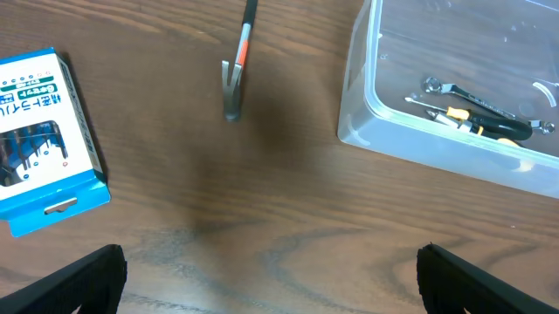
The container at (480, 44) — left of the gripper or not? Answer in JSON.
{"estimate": false}
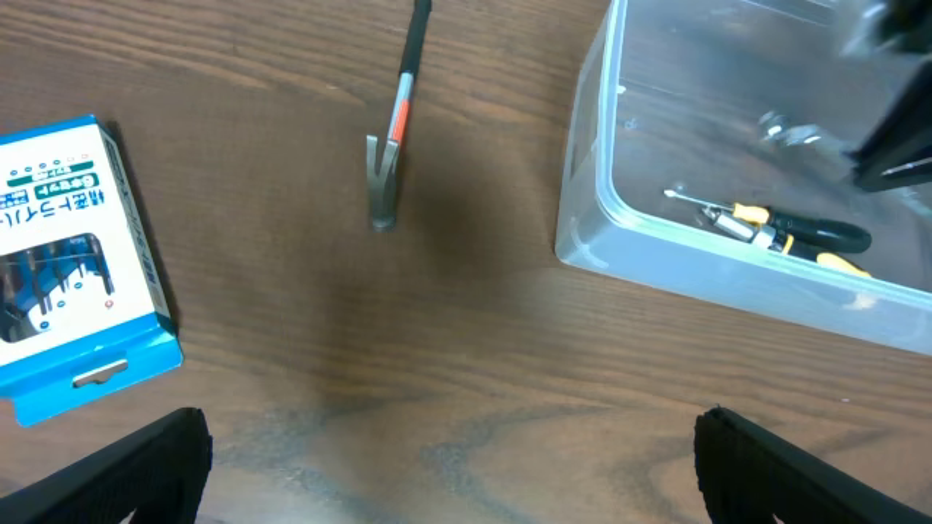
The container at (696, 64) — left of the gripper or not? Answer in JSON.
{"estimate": false}
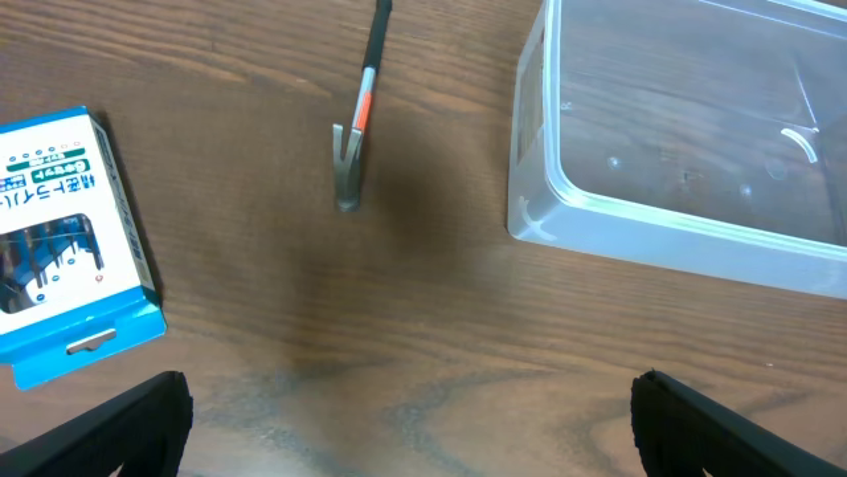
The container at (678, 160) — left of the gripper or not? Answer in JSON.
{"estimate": false}
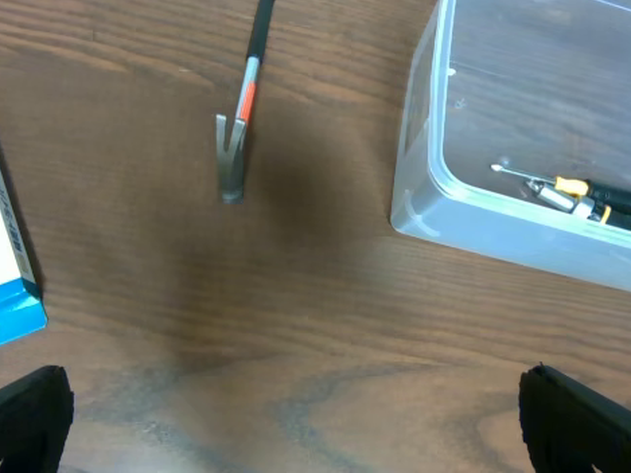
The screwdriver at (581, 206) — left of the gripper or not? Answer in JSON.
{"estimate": false}
